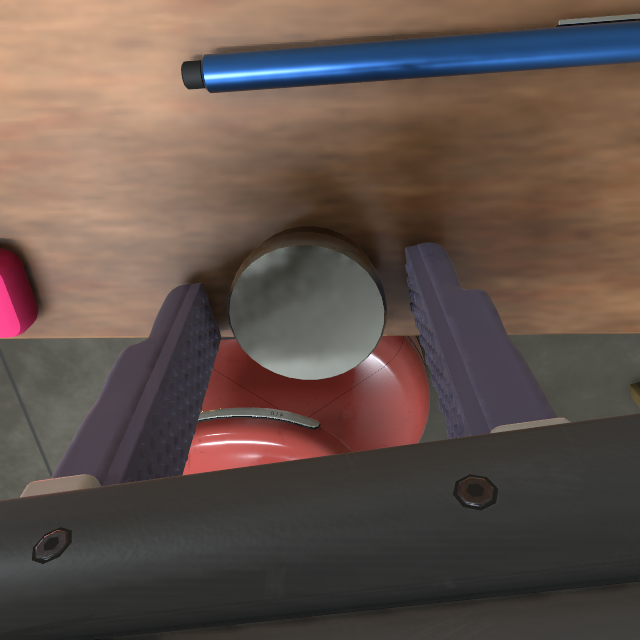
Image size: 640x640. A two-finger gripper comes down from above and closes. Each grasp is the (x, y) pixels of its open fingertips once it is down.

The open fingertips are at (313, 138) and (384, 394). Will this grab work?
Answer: Yes

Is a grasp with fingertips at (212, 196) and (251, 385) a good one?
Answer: No

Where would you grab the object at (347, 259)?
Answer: [[308, 150], [311, 403]]

